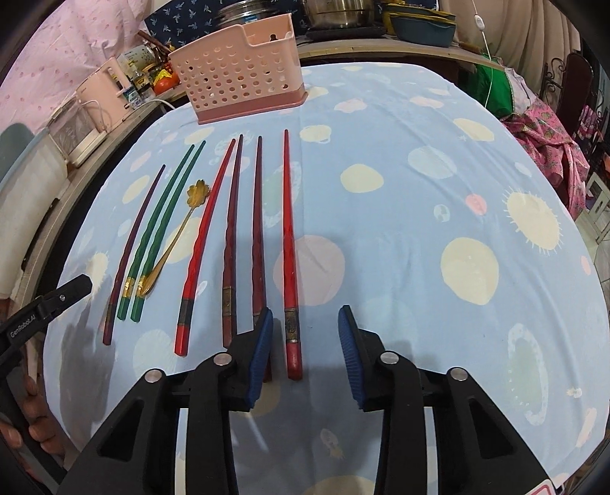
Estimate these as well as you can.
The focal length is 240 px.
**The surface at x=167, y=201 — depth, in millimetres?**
221 mm

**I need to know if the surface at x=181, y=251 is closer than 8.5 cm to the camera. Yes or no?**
no

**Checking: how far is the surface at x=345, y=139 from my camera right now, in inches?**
8.3 in

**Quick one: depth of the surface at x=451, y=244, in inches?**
5.3 in

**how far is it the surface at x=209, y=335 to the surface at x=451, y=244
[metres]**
0.168 m

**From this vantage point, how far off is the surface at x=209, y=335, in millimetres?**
136 mm

